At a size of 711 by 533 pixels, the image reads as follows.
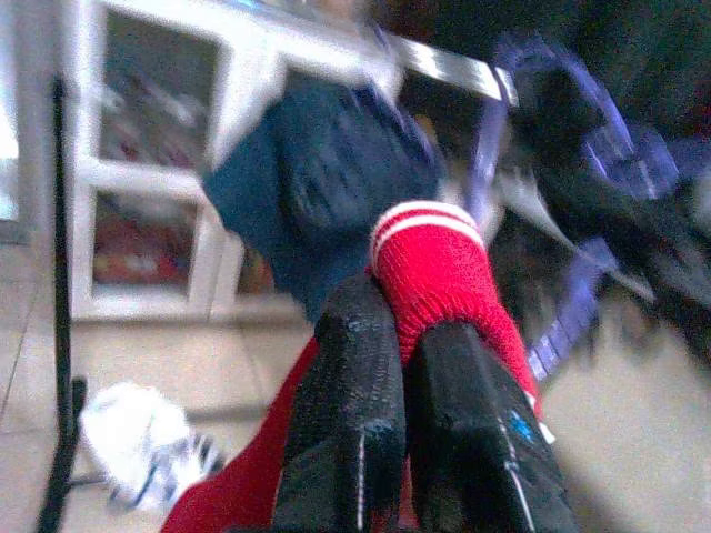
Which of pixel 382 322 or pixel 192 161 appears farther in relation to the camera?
pixel 192 161

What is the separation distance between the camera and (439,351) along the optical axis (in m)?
0.066

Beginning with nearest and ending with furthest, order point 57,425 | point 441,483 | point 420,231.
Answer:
1. point 441,483
2. point 420,231
3. point 57,425

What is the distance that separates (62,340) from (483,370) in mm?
832

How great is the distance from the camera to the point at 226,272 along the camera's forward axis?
1180mm

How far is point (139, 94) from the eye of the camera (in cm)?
92.5

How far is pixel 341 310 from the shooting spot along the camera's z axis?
7.1cm

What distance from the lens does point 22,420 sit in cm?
86.5

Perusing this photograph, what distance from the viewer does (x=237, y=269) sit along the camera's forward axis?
3.896 feet

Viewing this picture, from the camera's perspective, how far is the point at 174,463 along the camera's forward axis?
854 mm

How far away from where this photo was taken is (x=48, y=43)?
82.8cm

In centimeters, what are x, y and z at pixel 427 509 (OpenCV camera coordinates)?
(1.0, 3.5, 6.4)

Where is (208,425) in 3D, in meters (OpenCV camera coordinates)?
(-0.322, 0.342, 0.966)

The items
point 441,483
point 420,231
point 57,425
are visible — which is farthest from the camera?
point 57,425

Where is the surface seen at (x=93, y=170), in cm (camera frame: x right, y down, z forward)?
(-55.5, -19.9, 94.5)

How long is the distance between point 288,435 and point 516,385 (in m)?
0.033

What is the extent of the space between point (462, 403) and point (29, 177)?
41.89 inches

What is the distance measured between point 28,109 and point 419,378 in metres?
1.045

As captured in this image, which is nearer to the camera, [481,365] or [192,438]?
[481,365]

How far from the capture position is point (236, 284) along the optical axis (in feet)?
3.976

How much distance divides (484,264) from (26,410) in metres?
1.083

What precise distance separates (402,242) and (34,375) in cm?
112.7
